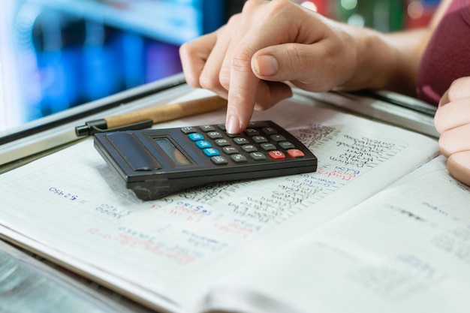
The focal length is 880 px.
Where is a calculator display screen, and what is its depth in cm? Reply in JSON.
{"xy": [172, 151], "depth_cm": 45.2}
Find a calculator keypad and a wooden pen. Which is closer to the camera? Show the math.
Calculator keypad: at (242, 144), depth ≈ 47.1 cm
Wooden pen: at (150, 115), depth ≈ 51.9 cm
Comparison: 47.1 < 51.9
Answer: calculator keypad
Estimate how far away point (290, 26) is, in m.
0.516
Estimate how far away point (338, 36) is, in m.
0.548
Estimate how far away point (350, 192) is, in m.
0.441
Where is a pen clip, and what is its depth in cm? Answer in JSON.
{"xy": [98, 123], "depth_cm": 50.2}
